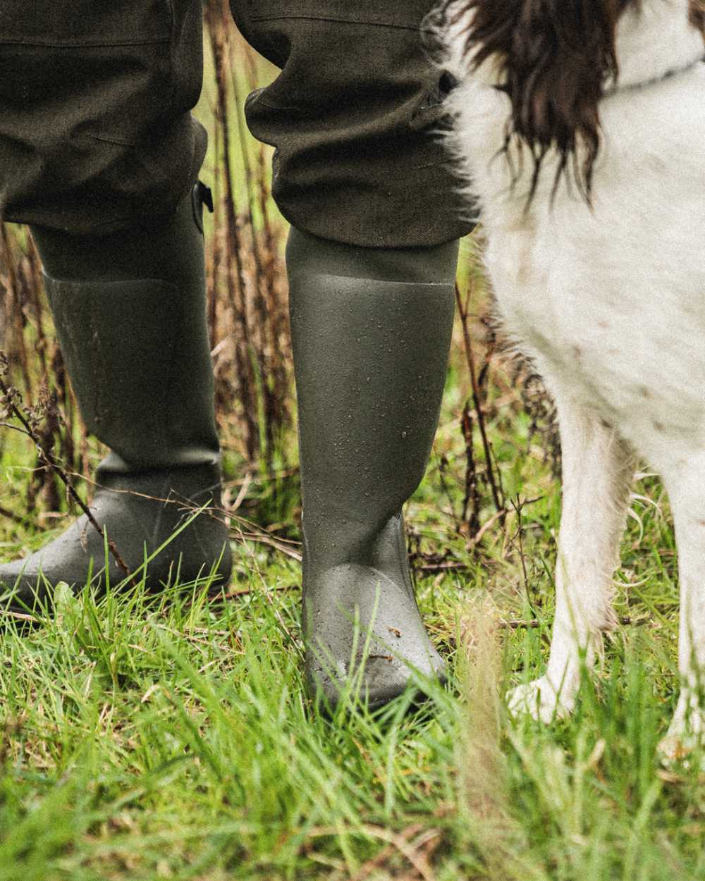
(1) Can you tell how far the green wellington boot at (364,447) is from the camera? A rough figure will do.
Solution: about 130 cm
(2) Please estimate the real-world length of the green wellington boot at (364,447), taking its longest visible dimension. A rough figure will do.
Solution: about 38 cm
